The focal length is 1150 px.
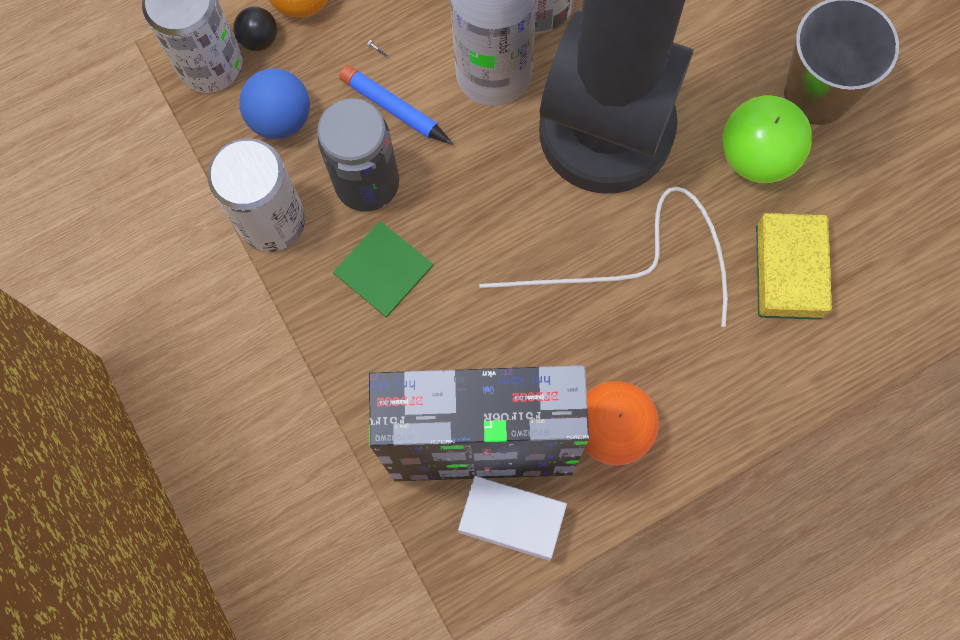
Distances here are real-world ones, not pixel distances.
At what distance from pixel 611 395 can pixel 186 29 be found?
0.496m

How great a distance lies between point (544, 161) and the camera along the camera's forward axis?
1114 mm

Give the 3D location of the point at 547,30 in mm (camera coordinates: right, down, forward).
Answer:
(67, -288, 1142)

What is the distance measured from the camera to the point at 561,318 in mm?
1072

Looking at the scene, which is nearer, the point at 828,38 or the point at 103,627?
the point at 828,38

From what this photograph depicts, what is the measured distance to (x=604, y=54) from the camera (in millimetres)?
902

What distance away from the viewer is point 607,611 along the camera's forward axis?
1.745 m

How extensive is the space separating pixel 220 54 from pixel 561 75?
1.093ft

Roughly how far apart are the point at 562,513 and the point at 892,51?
508mm

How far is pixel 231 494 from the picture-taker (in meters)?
1.801

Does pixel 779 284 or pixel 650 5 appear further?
pixel 779 284

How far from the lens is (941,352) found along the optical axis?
3.471ft

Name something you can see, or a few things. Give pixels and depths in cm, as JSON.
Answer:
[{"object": "cup", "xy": [839, 57], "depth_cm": 111.0}, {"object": "jar", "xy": [358, 154], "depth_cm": 98.3}]

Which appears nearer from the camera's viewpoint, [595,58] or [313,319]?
[595,58]

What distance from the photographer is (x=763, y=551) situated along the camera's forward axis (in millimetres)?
1764

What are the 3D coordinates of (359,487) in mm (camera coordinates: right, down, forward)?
(-189, 262, 1800)

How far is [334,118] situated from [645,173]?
29.5 centimetres

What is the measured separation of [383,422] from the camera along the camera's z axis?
840 millimetres
